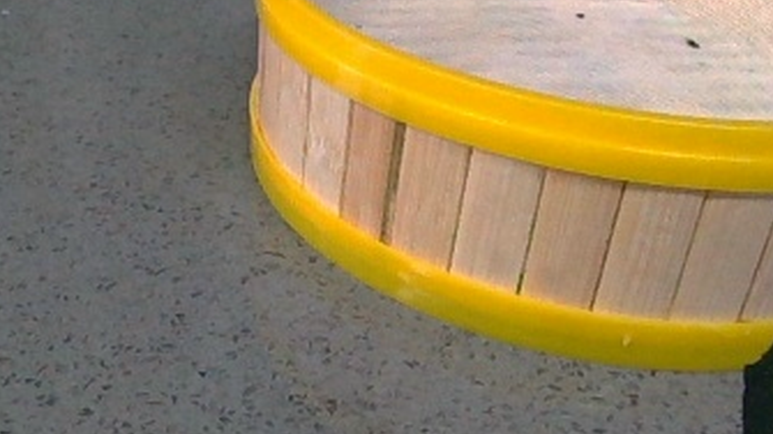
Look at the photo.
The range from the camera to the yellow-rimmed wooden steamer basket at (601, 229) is 211mm.
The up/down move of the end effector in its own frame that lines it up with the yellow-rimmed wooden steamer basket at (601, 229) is 42mm down.
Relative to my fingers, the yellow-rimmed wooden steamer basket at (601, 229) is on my right.
